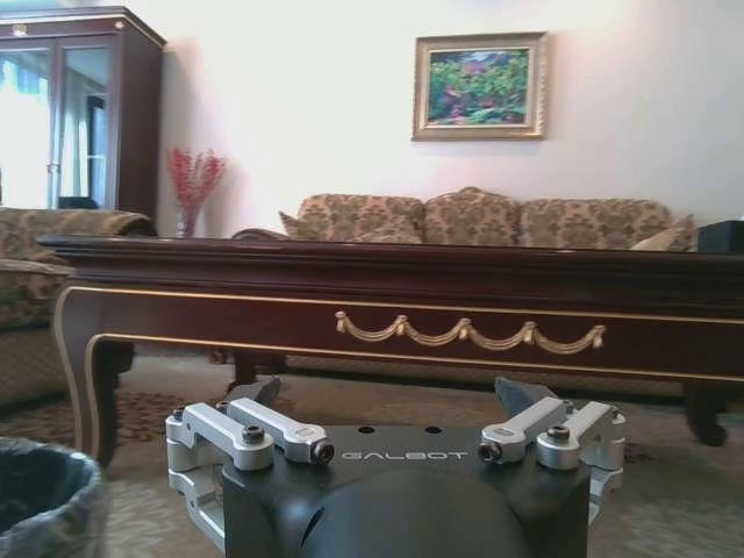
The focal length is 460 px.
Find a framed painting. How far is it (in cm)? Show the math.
Position in the image: (479, 86)
Edges: (415, 86), (548, 86)
Size in pixels = 548 - 415 = 133 px
Actual size ≈ 80.4 cm
Distance = focal length · actual size / size in pixels = 460 · 80.4 / 133 = 278.1 cm
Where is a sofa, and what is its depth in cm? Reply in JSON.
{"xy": [488, 220], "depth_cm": 252.5}
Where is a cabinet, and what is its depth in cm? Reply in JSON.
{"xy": [76, 111], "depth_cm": 293.9}
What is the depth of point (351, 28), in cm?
297.7
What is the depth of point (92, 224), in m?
1.642
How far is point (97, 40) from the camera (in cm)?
285.6
